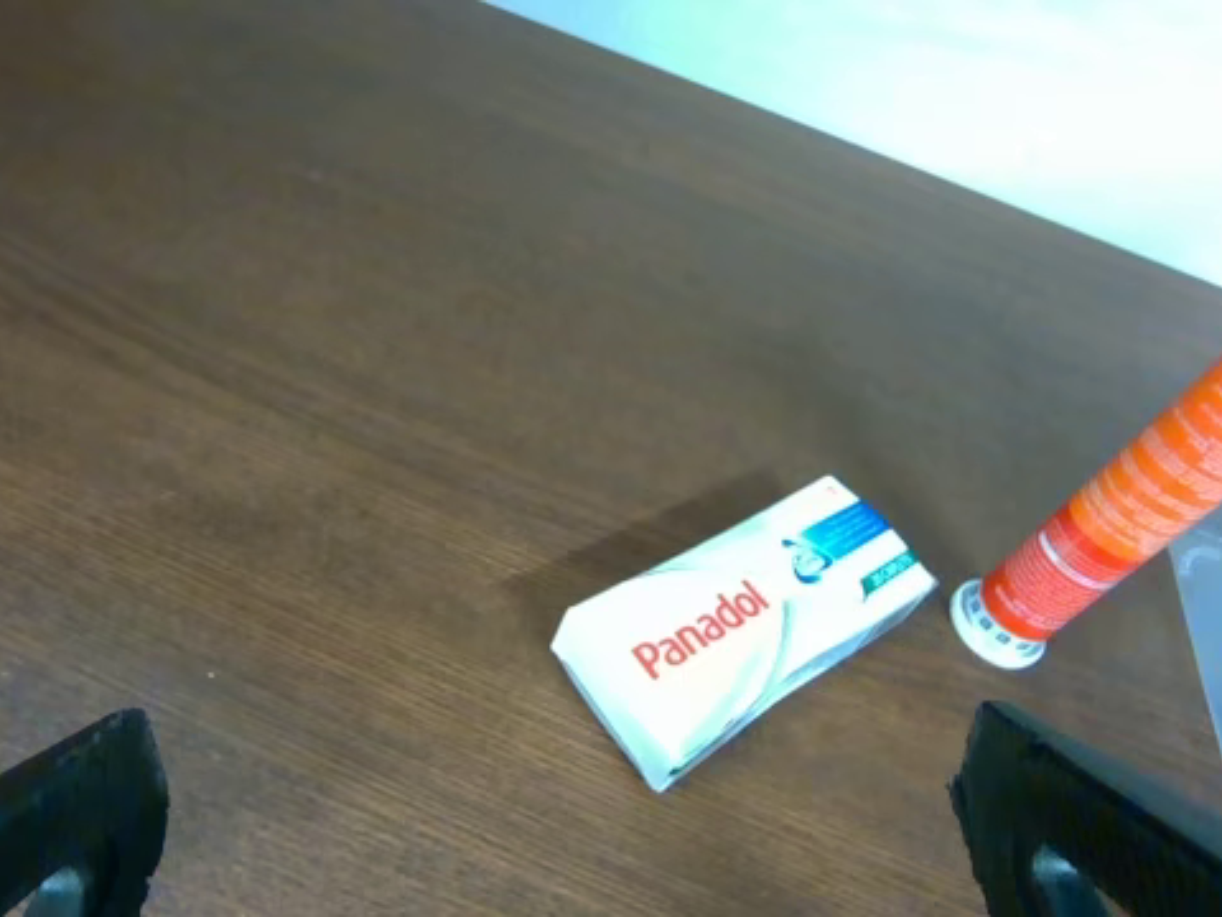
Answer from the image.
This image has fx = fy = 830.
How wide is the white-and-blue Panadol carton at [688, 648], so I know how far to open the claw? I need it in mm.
Roughly 49 mm.
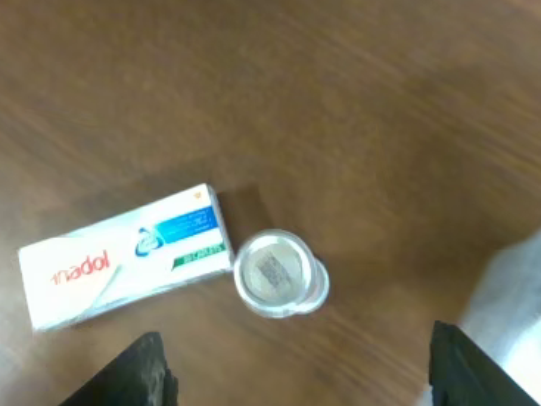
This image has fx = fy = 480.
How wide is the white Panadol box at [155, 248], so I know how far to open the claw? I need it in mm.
Roughly 50 mm.
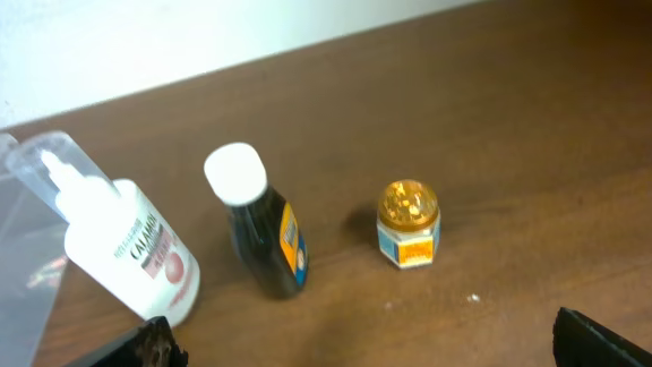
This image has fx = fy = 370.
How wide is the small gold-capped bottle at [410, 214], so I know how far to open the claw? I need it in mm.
Roughly 40 mm.
